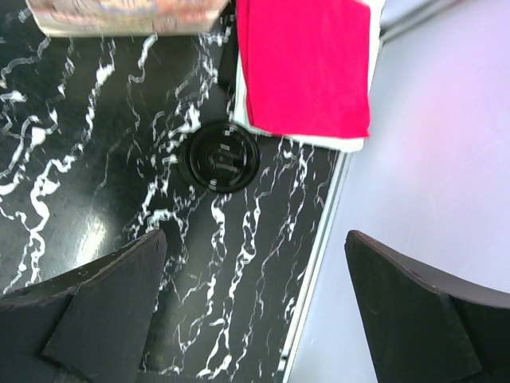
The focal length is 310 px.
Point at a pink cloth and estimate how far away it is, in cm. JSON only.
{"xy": [304, 48], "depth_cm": 45.6}
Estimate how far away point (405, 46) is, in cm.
58.1
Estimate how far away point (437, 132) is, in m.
0.464
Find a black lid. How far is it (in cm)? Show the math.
Position in the image: (218, 157)
Endpoints: (219, 122), (219, 192)
Size in pixels = 192 - 122 = 70 px
Actual size ≈ 8.2 cm
Distance = focal length · actual size / size in pixels = 310 · 8.2 / 70 = 36.3 cm
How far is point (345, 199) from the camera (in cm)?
56.8
